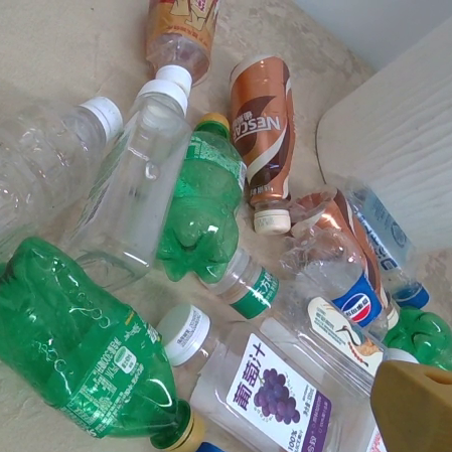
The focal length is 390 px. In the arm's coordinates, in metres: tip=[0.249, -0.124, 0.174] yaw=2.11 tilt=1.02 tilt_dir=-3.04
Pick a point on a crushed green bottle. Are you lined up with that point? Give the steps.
Crushed green bottle: at (81, 346)
Where the gripper would land if lowered vertically: (6, 400)
Offset right in the image ~ 0.024 m
Offset up in the image ~ 0.026 m
Image right, in the arm's axes = (cos(yaw), sin(yaw)) = (cos(2.11), sin(2.11)) = (-0.513, 0.858)
Image up, in the arm's axes = (-sin(yaw), cos(yaw)) = (-0.858, -0.513)
Move = offset right * image right + offset up * image up = 0.024 * (-0.513, 0.858) + 0.026 * (-0.858, -0.513) = (-0.035, 0.007) m
New position = tip + move = (0.249, -0.124) + (-0.035, 0.007) = (0.214, -0.117) m
Distance to move = sqrt((-0.035)**2 + 0.007**2) = 0.036 m
Lined up (within 0.02 m)? 0.036 >= 0.02, so no
